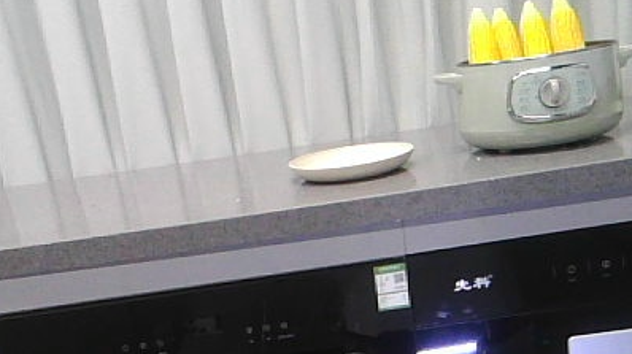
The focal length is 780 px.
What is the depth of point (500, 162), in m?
1.119
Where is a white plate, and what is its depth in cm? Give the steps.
Location: (356, 169)
Endpoints: (295, 172), (409, 153)
Size in pixels = √((409 − 295)² + (172 − 153)²) = 116 px
True size ≈ 17.1 cm
Depth = focal length × true size ÷ size in pixels = 780 × 17.1 ÷ 116 = 115.0 cm
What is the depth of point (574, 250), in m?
1.063
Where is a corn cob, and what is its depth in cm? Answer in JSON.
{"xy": [567, 30], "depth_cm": 121.5}
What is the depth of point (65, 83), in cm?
161.0
